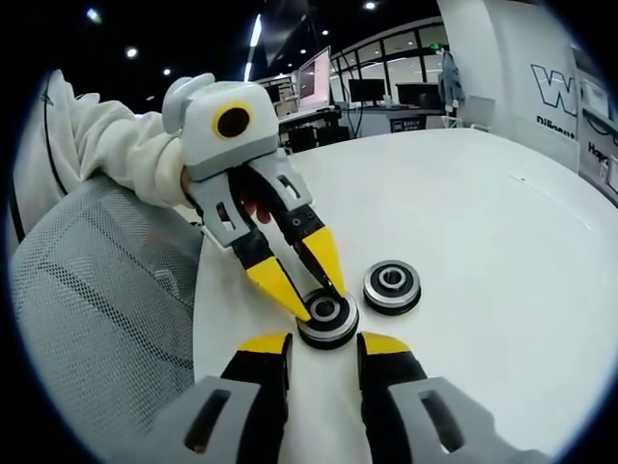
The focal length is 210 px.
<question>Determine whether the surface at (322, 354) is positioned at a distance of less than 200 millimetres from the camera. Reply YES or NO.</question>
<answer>YES</answer>
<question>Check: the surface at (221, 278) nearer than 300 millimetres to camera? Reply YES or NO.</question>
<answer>YES</answer>
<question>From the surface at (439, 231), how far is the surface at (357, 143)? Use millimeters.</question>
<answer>456 millimetres</answer>
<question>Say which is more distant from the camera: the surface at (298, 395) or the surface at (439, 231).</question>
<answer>the surface at (439, 231)</answer>
